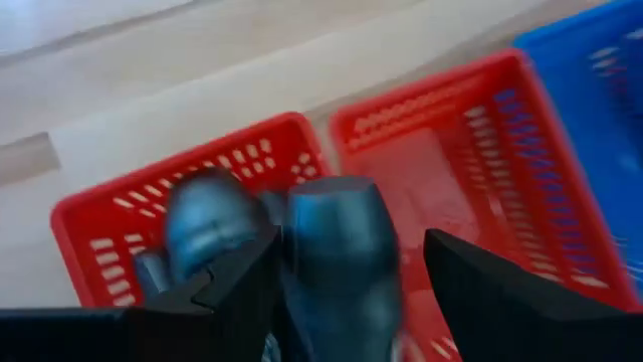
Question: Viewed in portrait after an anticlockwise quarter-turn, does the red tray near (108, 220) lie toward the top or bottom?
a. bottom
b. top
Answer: a

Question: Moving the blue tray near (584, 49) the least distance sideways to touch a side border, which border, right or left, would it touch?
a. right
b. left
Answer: a

